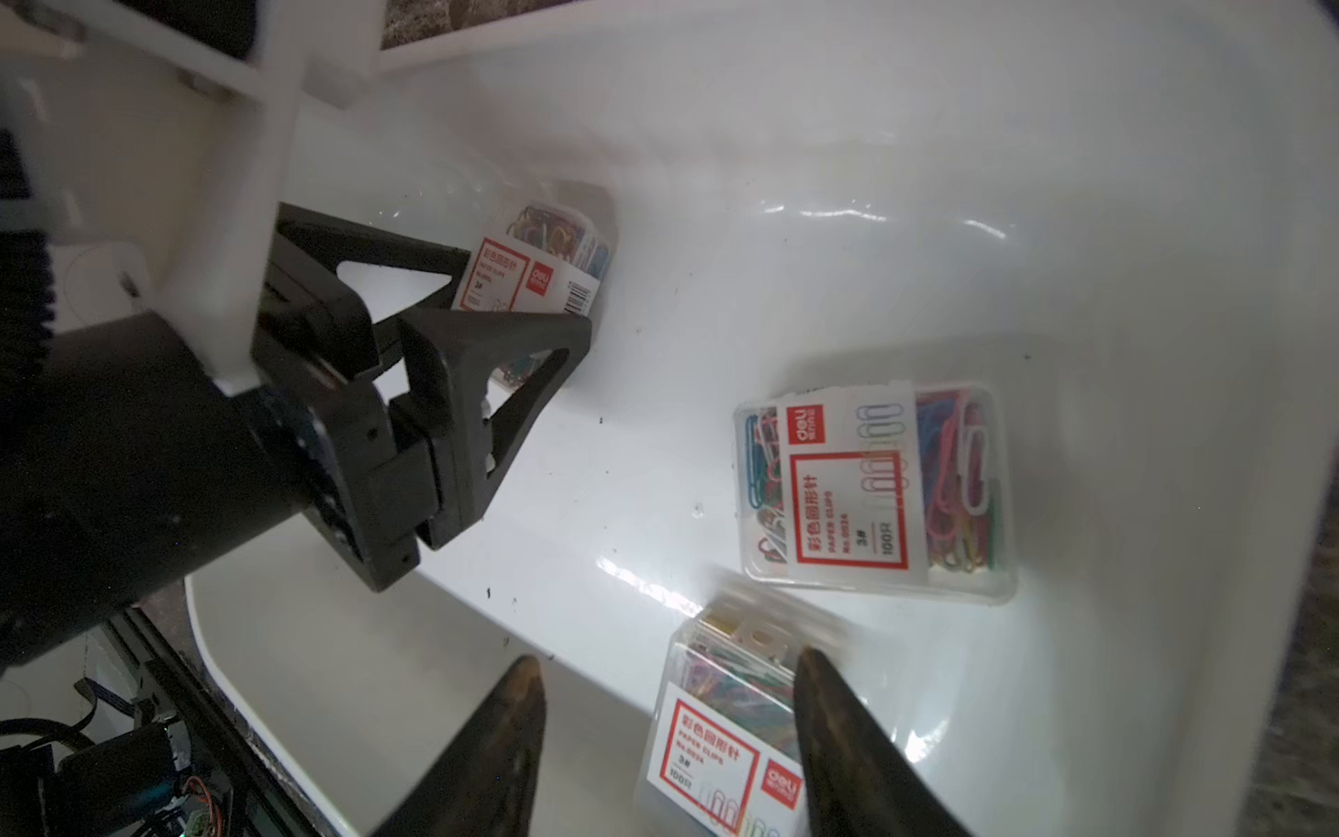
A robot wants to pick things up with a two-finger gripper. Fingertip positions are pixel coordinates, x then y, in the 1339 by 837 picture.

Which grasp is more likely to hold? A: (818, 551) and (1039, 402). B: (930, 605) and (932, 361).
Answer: B

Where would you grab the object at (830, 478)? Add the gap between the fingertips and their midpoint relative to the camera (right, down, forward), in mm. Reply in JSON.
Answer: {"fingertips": [[859, 349], [869, 611]], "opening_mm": 74, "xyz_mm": [59, 18, 141]}

